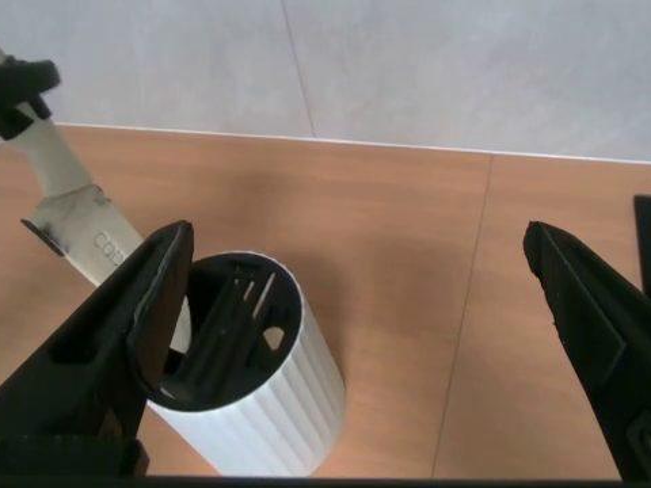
Query: Please determine how far apart the holder at column 258, row 387 and pixel column 449, row 84 are.
Result: From the holder at column 258, row 387 to pixel column 449, row 84 it is 0.567 metres.
Query: How far is pixel column 376, row 228 away from pixel column 289, row 213?
Result: The distance from pixel column 376, row 228 to pixel column 289, row 213 is 0.156 metres.
Query: Give the 3D distance separating pixel column 499, row 262 and pixel column 315, row 350.
Result: Pixel column 315, row 350 lies at a distance from pixel column 499, row 262 of about 0.350 metres.
Query: Given the holder at column 258, row 387 and pixel column 499, row 262, return the one farther from the camera.
Result: Of the holder at column 258, row 387 and pixel column 499, row 262, the one farther from the camera is pixel column 499, row 262.
Query: Is pixel column 315, row 350 set back farther from the camera than pixel column 289, row 213? True or false?
Result: false
